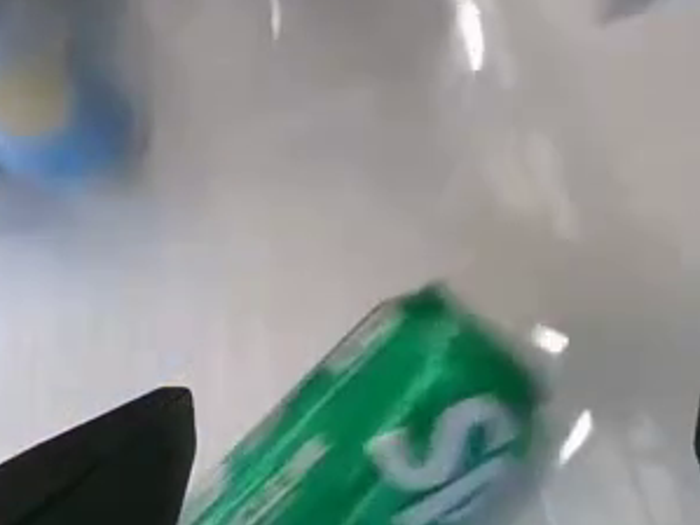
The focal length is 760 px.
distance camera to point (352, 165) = 33 cm
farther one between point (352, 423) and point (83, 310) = point (83, 310)
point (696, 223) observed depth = 27 cm
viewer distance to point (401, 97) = 34 cm
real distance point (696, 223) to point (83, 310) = 26 cm
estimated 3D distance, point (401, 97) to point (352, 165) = 4 cm
